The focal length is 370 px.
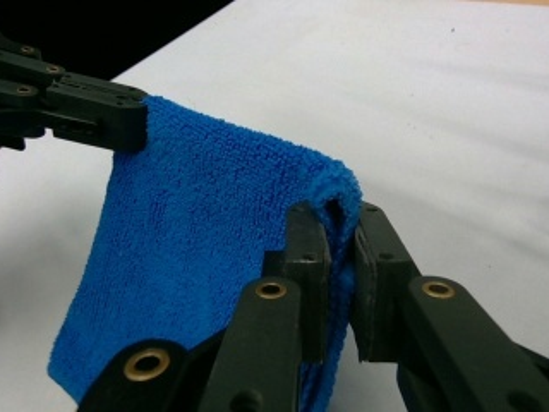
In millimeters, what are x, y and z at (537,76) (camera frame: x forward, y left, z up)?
(245, -182, 90)

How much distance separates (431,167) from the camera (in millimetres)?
223

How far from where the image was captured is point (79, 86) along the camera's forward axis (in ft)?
0.558

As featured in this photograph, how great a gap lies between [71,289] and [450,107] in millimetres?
285

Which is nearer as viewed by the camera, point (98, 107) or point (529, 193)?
point (98, 107)

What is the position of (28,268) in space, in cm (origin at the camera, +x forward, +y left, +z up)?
(28.3, 17.9, -4.6)

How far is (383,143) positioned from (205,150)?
139 millimetres

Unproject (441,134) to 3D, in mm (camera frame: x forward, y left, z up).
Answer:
(239, -110, 47)

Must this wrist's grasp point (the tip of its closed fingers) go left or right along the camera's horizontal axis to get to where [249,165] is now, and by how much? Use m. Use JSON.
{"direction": "left", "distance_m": 0.025}

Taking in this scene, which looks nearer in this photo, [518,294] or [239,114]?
[518,294]

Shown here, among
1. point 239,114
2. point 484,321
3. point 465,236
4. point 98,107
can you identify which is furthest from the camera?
point 239,114

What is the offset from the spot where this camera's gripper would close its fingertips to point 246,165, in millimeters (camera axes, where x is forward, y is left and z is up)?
(24, 26, 21)

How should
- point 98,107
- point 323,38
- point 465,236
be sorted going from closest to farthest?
point 98,107, point 465,236, point 323,38

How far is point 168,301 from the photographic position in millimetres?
155

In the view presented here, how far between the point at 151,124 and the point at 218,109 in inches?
7.16

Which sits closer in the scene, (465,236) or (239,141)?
(239,141)

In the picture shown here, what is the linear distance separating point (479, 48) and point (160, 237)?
280 millimetres

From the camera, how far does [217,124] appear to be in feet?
0.527

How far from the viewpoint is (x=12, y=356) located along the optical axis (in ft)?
0.761

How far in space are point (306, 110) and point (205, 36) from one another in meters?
0.251

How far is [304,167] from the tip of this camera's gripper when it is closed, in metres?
0.019

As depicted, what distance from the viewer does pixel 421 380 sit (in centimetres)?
6.4

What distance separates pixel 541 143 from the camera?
0.685 feet

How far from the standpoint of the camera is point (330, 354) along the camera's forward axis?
3.30 inches

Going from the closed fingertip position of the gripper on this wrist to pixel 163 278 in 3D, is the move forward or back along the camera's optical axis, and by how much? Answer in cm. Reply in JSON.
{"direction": "forward", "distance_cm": 4.9}

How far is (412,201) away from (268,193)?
11.8cm

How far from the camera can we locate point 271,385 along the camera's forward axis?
48 millimetres
